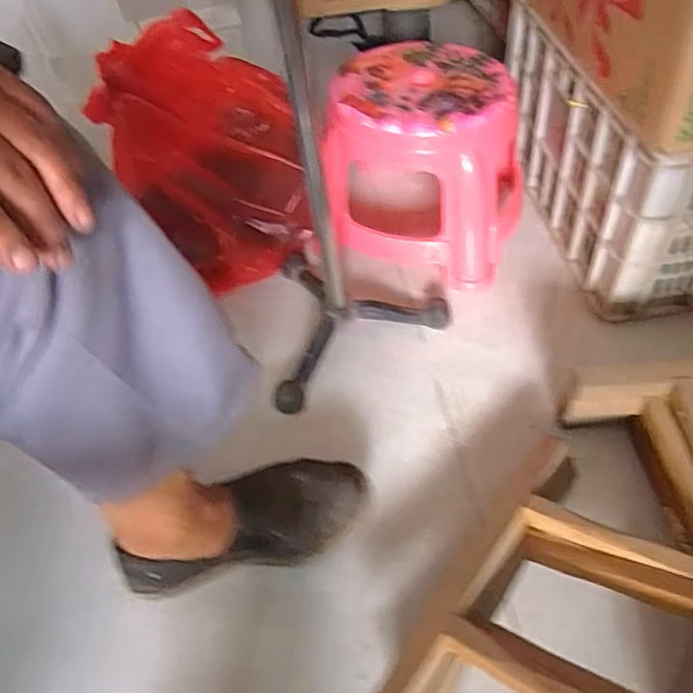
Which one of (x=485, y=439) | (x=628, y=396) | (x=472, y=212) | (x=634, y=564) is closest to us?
(x=634, y=564)

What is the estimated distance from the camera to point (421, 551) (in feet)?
2.026

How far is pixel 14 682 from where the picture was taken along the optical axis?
60.6cm

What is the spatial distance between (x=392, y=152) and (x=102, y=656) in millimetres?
620

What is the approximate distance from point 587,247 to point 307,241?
1.382ft

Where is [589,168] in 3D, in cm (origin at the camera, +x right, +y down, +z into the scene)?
(32.8, -24.1, 72.8)

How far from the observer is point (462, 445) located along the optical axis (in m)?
0.689

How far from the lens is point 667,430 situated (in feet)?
1.882

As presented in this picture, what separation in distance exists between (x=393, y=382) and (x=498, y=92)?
0.412 metres

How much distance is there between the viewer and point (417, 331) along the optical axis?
2.618ft

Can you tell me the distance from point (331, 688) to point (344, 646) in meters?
0.034

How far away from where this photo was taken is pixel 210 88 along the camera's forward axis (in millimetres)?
895

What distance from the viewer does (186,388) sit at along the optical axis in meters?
0.443

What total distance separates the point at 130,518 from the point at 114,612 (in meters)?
0.138

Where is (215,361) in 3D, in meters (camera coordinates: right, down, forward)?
(-0.093, 0.008, 0.446)

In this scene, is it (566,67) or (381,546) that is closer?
(381,546)

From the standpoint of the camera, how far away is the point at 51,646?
0.614 m

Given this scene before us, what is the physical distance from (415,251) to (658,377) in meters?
0.371

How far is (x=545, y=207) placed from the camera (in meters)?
0.917

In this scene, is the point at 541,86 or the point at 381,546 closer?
the point at 381,546

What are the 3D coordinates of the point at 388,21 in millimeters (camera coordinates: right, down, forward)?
(94, -707, 1186)

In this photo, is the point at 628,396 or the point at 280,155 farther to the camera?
the point at 280,155

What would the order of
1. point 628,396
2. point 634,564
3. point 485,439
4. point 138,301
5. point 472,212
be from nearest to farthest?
point 138,301, point 634,564, point 628,396, point 485,439, point 472,212
